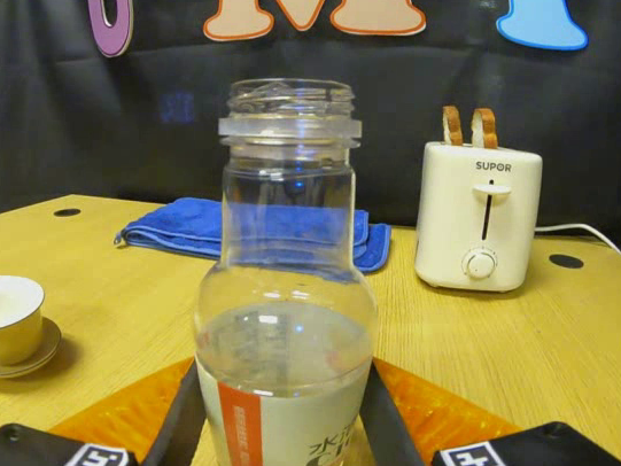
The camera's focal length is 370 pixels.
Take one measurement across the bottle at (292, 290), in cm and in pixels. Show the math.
True size ≈ 5.1 cm
Edge pixels: (200, 290), (370, 290)
Size in the image = 370 - 200 = 170 px
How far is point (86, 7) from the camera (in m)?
0.62
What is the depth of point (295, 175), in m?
0.09
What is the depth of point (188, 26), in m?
0.59
